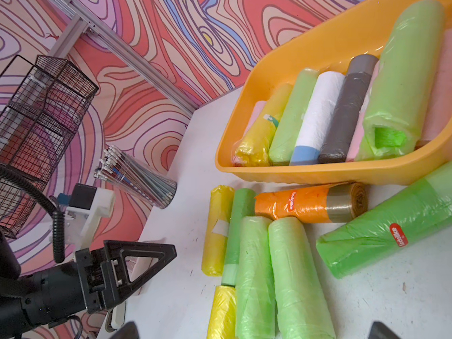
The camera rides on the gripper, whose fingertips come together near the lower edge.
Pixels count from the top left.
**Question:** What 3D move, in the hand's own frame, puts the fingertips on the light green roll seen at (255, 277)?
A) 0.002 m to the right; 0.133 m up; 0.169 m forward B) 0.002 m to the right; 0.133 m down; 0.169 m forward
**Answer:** B)

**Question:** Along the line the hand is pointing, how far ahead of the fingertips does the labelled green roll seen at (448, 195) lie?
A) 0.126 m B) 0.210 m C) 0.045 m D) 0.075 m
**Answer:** A)

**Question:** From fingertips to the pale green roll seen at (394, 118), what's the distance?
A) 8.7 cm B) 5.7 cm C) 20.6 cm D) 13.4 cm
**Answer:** C)

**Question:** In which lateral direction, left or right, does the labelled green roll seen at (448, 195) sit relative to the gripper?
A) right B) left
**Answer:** A)

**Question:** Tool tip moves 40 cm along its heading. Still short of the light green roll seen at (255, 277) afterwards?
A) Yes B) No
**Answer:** B)

